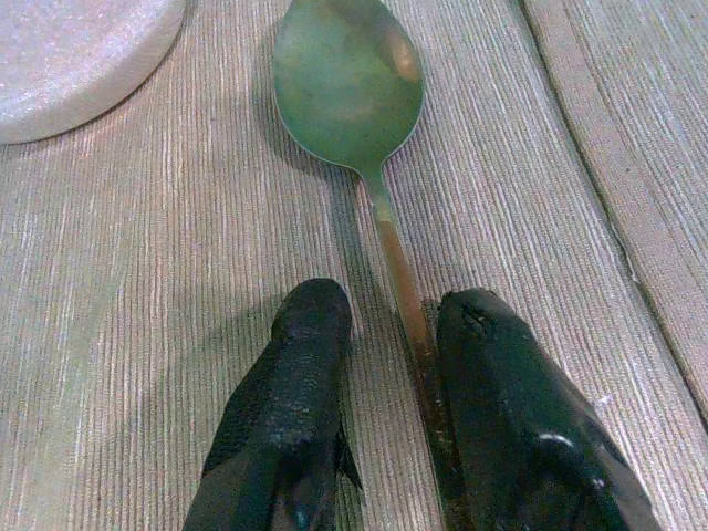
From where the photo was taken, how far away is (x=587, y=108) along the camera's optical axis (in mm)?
121

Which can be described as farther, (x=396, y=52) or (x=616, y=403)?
(x=396, y=52)

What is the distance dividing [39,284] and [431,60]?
0.129 m

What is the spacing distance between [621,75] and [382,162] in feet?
0.234

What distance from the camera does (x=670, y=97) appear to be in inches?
4.74

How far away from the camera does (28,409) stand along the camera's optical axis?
0.114 m

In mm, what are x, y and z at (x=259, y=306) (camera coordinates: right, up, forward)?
(-25, -11, 115)

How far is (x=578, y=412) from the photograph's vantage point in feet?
0.201

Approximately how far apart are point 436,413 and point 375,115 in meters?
0.077

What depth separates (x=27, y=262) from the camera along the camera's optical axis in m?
0.129

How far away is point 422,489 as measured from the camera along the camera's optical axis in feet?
0.296

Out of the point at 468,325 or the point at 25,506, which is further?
the point at 25,506

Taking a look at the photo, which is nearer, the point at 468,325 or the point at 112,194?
the point at 468,325

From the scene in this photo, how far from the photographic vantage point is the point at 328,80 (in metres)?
0.125

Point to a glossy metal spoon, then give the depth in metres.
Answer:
(351, 94), 0.123 metres

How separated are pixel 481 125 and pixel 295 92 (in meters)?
0.052

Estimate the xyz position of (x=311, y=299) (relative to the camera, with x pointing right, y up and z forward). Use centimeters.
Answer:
(-0.9, -0.7, 8.7)

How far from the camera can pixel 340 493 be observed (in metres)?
0.092
